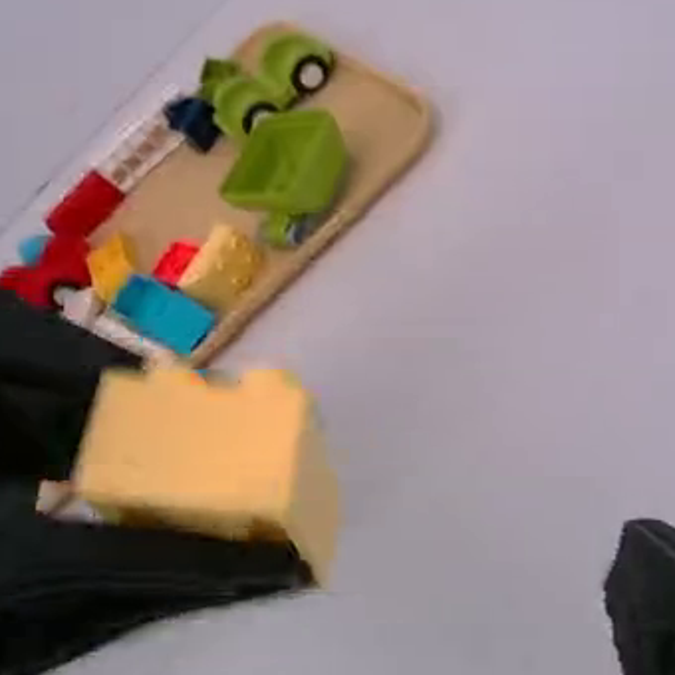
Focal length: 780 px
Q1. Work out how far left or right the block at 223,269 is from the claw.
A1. 3.2 cm left.

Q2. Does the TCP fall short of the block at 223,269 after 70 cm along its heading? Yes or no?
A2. No.

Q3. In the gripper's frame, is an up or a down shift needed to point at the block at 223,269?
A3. Down.

